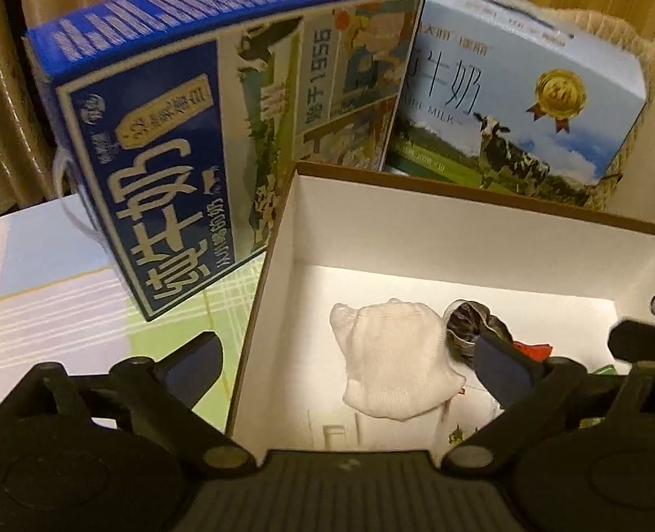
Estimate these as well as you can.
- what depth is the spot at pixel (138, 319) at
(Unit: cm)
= 32.6
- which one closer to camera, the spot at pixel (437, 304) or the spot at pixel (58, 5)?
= spot at pixel (437, 304)
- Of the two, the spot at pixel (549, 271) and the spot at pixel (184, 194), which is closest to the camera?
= spot at pixel (184, 194)
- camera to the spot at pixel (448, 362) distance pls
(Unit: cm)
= 28.2
